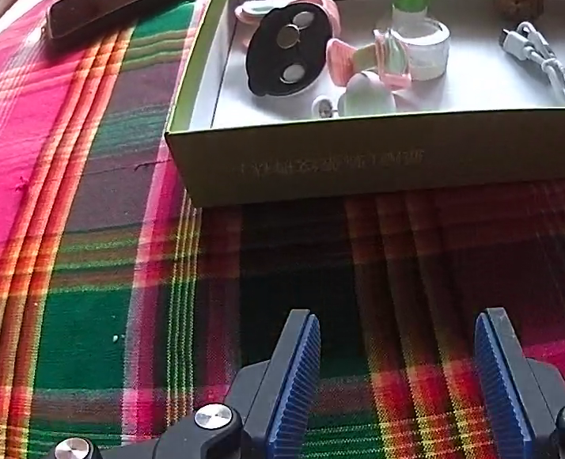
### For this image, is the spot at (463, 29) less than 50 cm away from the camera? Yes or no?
yes

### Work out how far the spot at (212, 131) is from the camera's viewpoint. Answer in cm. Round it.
~14 cm

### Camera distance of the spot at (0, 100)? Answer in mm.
~253 mm

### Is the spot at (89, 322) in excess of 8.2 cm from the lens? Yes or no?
yes

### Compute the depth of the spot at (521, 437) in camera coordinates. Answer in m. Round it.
~0.07 m

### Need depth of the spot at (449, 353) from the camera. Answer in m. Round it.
~0.13 m

